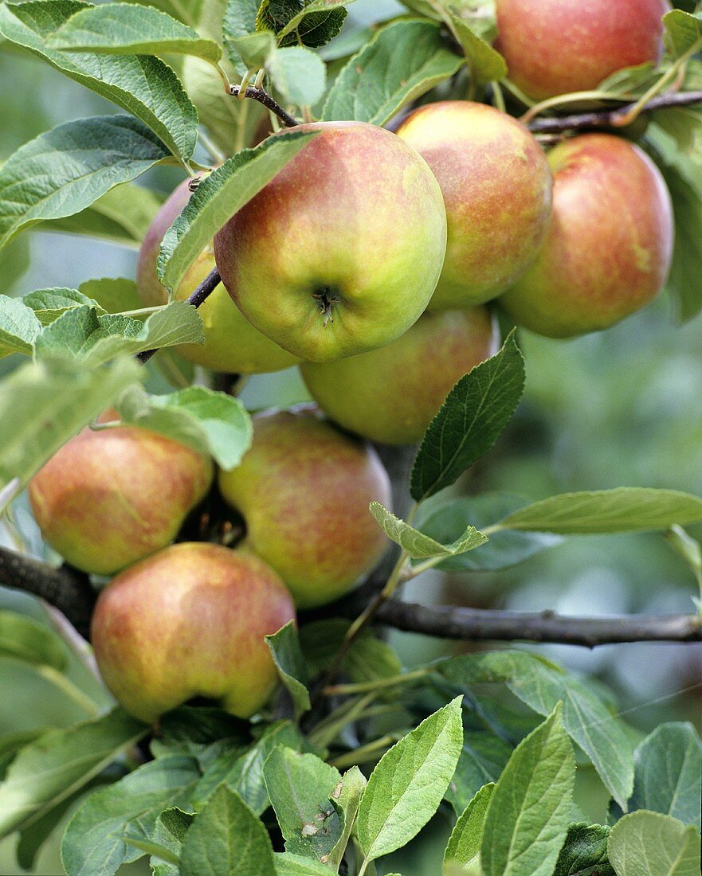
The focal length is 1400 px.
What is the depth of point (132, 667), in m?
0.51
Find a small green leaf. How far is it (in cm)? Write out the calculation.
Pixel: (468, 420)
Endpoints: (414, 498), (518, 349)
Size in pixels = sqrt((518 - 414)^2 + (498 - 349)^2) = 182 px
Real size: about 6.2 cm
Depth = focal length * real size / size in pixels = 1400 * 6.2 / 182 = 47.7 cm
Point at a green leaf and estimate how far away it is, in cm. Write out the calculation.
Pixel: (543, 701)
Endpoints: (466, 655), (633, 768)
Size in pixels = sqrt((633 - 466)^2 + (768 - 655)^2) = 202 px
Real size: about 7.1 cm
Depth = focal length * real size / size in pixels = 1400 * 7.1 / 202 = 49.2 cm
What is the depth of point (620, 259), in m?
0.54
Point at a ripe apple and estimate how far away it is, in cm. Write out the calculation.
Pixel: (338, 244)
Endpoints: (269, 335), (409, 146)
Size in pixels = sqrt((409 - 269)^2 + (335 - 146)^2) = 235 px
Real size: about 7.2 cm
Depth = focal length * real size / size in pixels = 1400 * 7.2 / 235 = 42.9 cm
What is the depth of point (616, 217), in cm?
53.2
